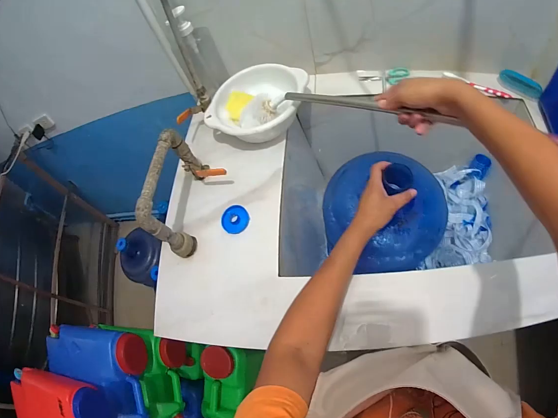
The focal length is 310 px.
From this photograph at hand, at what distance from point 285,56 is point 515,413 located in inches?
30.23

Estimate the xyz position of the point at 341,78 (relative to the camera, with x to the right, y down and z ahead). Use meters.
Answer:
(0.140, -0.320, 0.686)

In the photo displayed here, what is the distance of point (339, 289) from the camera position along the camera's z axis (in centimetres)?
41.0

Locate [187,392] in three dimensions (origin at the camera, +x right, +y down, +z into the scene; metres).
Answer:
(-0.411, 0.710, 1.019)

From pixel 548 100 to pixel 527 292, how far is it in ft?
1.50

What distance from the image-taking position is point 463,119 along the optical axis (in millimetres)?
291

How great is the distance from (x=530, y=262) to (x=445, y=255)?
1.242ft

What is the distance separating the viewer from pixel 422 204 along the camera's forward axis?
1.746ft

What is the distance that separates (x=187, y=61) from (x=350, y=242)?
1.567 feet

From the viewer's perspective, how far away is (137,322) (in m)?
1.57

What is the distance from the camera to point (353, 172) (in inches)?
23.53

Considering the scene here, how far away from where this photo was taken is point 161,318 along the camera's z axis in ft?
1.79

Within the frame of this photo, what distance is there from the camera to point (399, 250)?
20.60 inches

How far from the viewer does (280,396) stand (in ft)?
0.84

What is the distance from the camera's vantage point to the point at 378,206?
1.514 feet

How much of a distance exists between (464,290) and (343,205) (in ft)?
0.90

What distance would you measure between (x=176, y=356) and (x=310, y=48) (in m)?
0.98

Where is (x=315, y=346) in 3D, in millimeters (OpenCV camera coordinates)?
(38, 170, 351)
